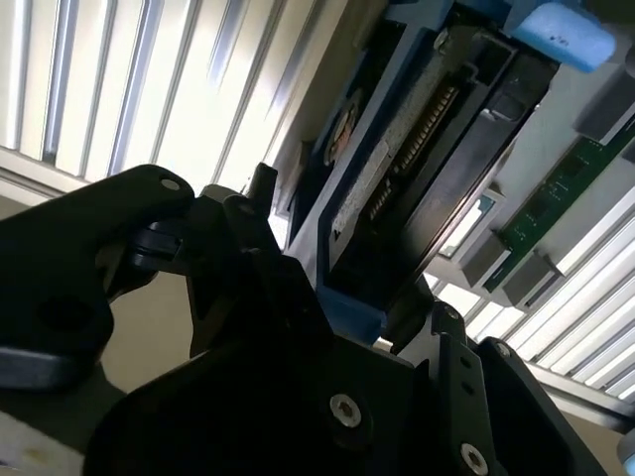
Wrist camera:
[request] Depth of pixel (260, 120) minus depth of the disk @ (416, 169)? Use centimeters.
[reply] Just about 15.6 cm.
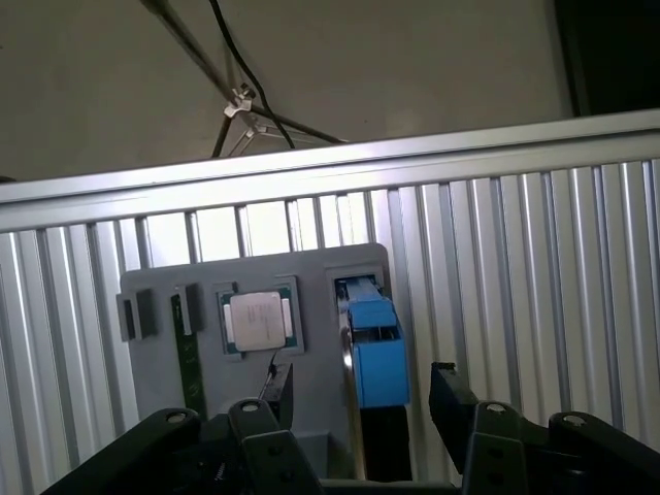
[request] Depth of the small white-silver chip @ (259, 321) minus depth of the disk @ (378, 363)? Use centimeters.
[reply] Just about 14.3 cm.
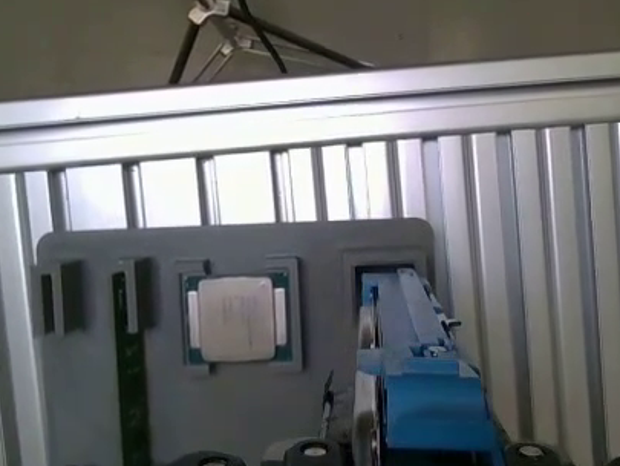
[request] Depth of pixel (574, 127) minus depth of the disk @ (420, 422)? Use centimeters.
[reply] Just about 21.9 cm.
